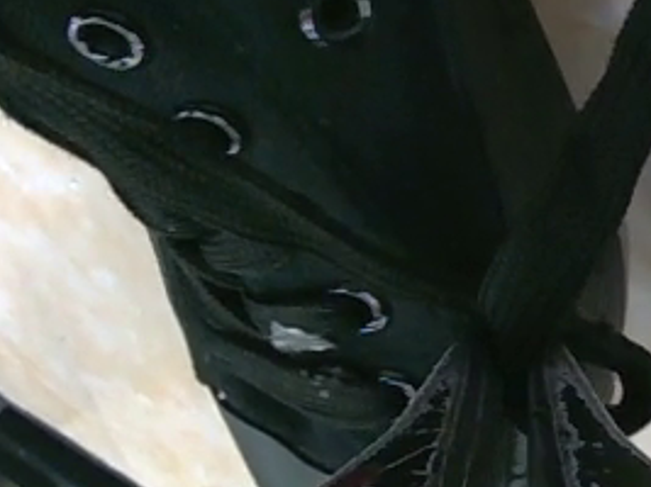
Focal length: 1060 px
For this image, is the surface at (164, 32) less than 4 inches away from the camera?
no
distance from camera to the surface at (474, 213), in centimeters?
13.7
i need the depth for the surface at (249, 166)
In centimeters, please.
13.5
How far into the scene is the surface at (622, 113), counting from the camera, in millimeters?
129
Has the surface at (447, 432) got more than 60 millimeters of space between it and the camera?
yes
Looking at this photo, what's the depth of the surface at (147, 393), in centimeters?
35.9
